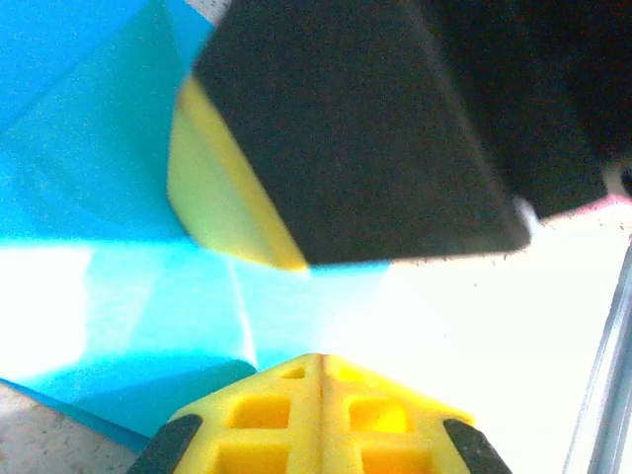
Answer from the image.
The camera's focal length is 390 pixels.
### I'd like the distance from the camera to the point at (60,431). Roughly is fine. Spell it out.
seven centimetres

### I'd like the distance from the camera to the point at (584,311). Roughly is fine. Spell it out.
fifteen centimetres

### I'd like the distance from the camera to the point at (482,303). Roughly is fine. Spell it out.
thirteen centimetres

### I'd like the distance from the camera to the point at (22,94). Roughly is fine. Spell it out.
eight centimetres

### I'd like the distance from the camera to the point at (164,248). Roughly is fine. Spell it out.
nine centimetres

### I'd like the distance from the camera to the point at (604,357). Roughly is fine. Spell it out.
sixteen centimetres

